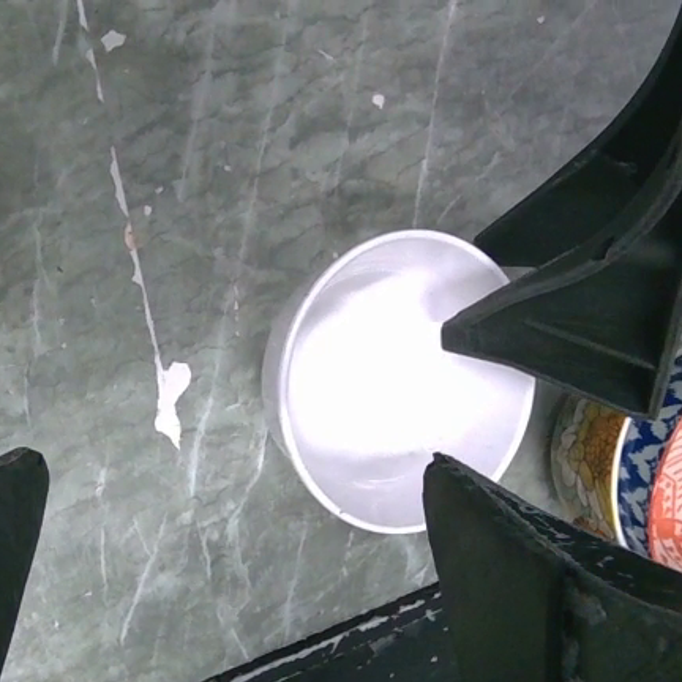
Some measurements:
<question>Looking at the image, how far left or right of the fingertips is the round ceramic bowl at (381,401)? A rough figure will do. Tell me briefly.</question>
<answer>58 mm to the right, roughly.</answer>
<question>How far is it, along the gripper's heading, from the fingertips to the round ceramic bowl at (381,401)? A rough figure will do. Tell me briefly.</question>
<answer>Something like 102 mm.</answer>
